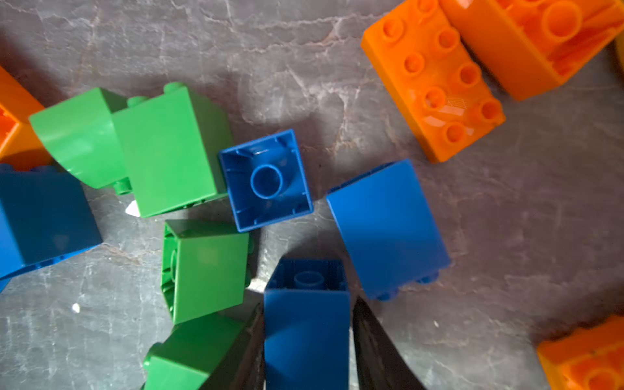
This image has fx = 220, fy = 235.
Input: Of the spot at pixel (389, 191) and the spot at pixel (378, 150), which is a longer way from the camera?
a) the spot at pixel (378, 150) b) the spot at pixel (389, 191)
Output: a
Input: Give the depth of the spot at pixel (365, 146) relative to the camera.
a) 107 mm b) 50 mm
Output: a
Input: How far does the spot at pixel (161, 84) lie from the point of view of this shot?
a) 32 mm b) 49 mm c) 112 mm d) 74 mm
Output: c
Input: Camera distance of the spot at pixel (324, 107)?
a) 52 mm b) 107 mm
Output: b
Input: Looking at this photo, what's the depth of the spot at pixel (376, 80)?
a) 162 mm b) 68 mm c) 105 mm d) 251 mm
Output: c
